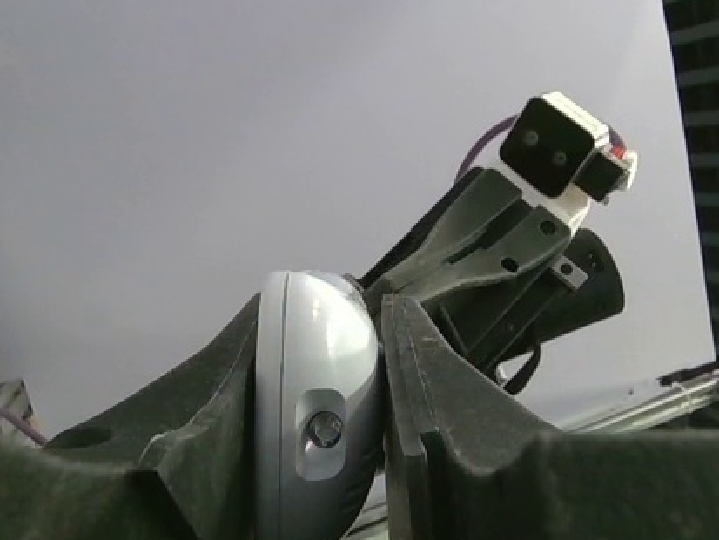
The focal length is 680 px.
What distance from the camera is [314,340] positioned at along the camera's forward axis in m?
0.102

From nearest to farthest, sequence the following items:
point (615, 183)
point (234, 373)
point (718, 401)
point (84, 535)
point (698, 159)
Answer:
point (84, 535) → point (234, 373) → point (615, 183) → point (718, 401) → point (698, 159)

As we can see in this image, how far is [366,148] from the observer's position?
861 mm

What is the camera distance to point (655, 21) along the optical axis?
0.946 meters

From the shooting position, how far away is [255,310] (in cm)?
13.0

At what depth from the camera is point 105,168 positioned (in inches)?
31.03

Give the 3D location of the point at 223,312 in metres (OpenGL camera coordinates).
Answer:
(-0.166, -0.051, -0.842)

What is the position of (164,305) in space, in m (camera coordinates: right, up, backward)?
(-0.234, -0.042, -0.824)

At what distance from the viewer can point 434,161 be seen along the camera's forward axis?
886mm

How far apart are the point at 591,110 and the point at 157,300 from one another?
630 millimetres

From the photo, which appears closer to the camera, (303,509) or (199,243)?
(303,509)

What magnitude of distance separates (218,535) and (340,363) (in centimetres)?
3.1

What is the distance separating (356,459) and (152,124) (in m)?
0.761

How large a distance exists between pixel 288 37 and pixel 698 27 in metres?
1.954

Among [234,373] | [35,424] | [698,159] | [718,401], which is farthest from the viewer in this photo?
[698,159]

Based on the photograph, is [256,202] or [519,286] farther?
[256,202]

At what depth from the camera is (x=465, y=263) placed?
0.286m

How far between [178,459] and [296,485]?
37mm

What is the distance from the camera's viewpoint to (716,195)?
2508mm

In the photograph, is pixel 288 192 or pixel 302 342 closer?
pixel 302 342

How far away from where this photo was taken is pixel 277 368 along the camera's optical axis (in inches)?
3.95

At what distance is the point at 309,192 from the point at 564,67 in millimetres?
396

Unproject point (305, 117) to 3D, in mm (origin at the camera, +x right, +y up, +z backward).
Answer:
(-67, 190, -838)
